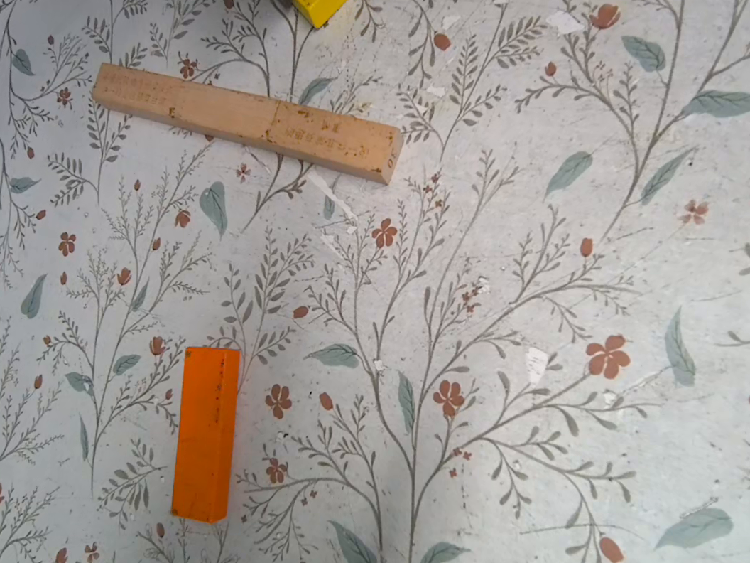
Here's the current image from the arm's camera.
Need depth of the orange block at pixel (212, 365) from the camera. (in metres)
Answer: 0.268 m.
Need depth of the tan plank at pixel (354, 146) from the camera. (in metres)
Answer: 0.252 m.
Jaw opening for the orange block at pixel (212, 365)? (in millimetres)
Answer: 32 mm.
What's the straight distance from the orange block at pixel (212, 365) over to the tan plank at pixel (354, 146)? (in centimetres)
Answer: 13.6 cm.
